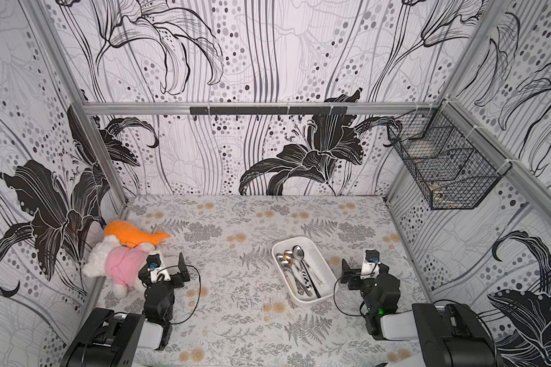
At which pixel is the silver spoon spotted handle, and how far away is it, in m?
(305, 279), 0.958 m
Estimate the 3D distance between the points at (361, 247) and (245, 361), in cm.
60.6
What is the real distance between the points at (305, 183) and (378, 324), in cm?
68.6
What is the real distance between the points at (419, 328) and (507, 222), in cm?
46.4
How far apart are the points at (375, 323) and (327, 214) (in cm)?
55.5
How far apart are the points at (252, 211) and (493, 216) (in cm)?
77.4
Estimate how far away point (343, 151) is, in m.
1.097
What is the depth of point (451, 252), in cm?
91.6
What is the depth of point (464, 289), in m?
0.859
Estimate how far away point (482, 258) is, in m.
0.799
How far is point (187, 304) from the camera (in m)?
0.932
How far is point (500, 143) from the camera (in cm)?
74.1
